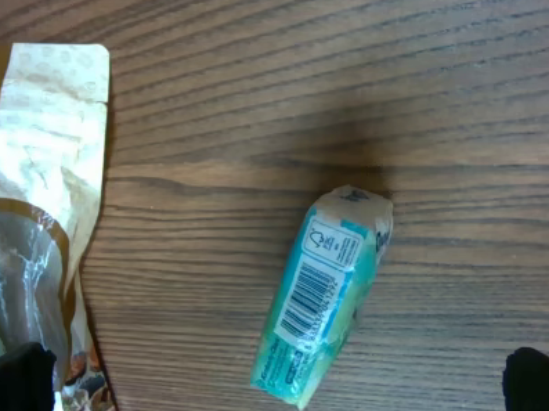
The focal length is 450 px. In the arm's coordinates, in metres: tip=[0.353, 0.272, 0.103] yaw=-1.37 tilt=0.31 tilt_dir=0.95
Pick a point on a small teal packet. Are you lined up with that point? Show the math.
Small teal packet: at (345, 233)
Spot straight below the gripper: (325, 280)
Gap right in the picture ≈ 0.005 m
Gap up in the picture ≈ 0.015 m
Picture right, in the arm's axes = (cos(yaw), sin(yaw)) = (cos(-1.37), sin(-1.37)) = (0.199, -0.980)
Picture up, in the arm's axes = (-sin(yaw), cos(yaw)) = (0.980, 0.199)
Move = gap right × picture right + gap up × picture up = 0.005 × (0.199, -0.980) + 0.015 × (0.980, 0.199) = (0.016, -0.002) m
New position = tip + move = (0.353, 0.272) + (0.016, -0.002) = (0.369, 0.270) m
Distance to move = √(0.016² + (-0.002)²) = 0.016 m
Lined up (within 0.02 m)? 0.016 < 0.02, so yes
